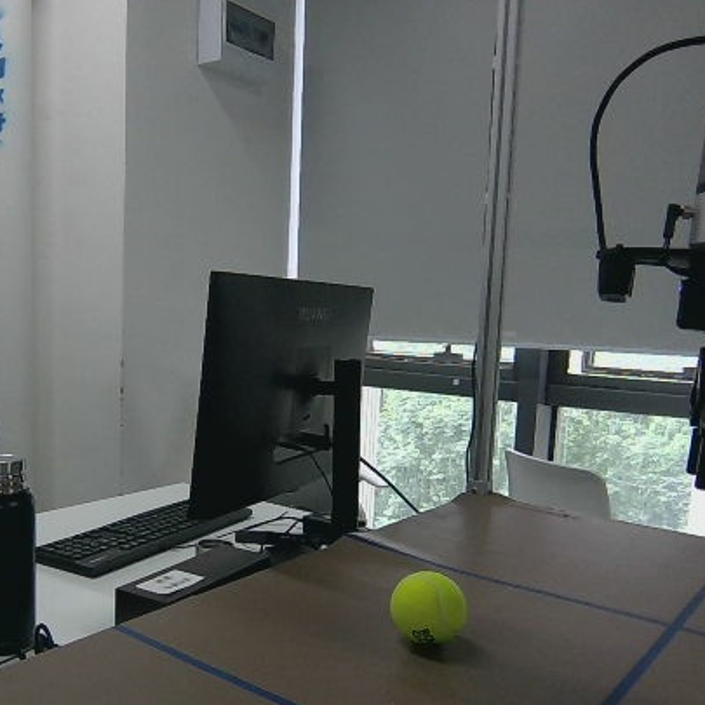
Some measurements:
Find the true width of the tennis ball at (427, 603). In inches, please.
2.7 in
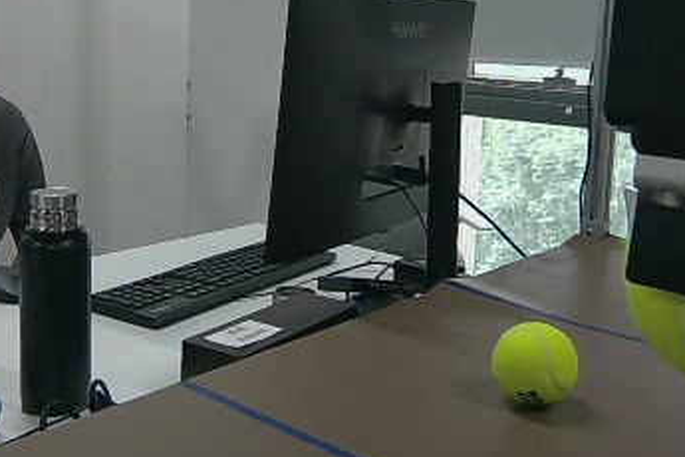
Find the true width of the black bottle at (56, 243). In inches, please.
2.6 in
